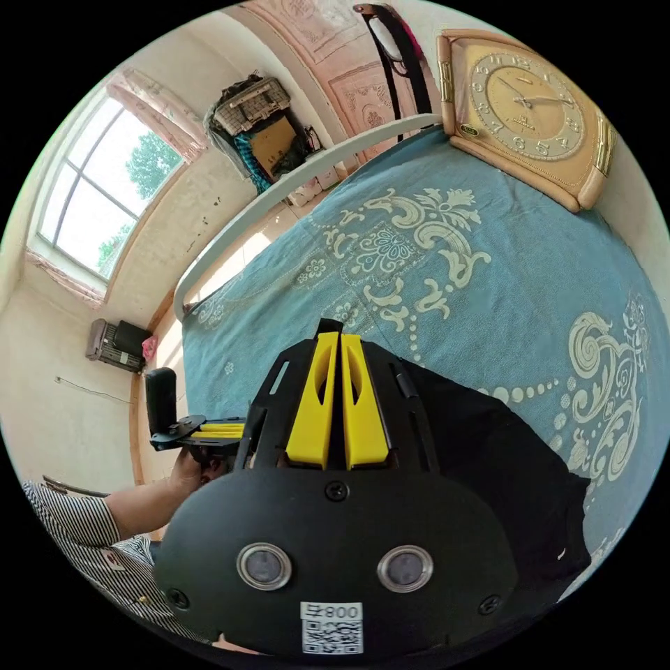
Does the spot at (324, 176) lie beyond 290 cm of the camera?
No.
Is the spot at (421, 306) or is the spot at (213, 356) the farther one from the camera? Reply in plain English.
Of the spot at (421, 306) and the spot at (213, 356), the one with the larger depth is the spot at (213, 356).
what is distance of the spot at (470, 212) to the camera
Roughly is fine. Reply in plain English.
The spot at (470, 212) lies at roughly 23 cm from the camera.
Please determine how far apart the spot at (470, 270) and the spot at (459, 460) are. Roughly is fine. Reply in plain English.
The 3D distance between the spot at (470, 270) and the spot at (459, 460) comes to 22 cm.
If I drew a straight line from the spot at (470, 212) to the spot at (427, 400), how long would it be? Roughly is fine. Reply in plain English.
The vector from the spot at (470, 212) to the spot at (427, 400) has a length of 30 cm.
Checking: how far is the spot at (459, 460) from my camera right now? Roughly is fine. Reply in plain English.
From where the picture was taken, the spot at (459, 460) is about 15 cm away.
